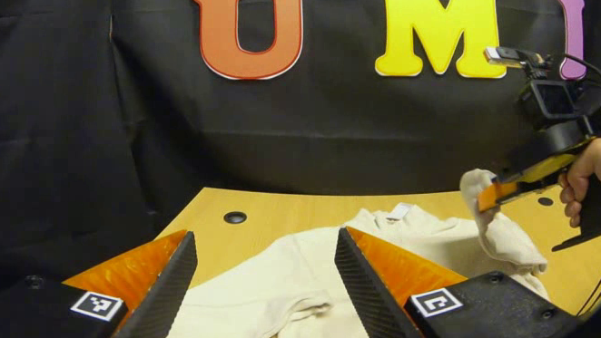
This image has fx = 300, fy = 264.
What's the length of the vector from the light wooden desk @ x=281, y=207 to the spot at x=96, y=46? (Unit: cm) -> My estimate is 72 centimeters.
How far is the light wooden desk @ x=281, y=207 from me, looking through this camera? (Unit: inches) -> The camera is 28 inches from the light wooden desk @ x=281, y=207.
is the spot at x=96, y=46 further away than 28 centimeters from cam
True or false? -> True.
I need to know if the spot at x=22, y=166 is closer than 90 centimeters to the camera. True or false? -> True.
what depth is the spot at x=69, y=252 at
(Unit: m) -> It's 0.67 meters away.
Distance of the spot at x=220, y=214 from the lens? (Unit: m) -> Roughly 0.66 meters.
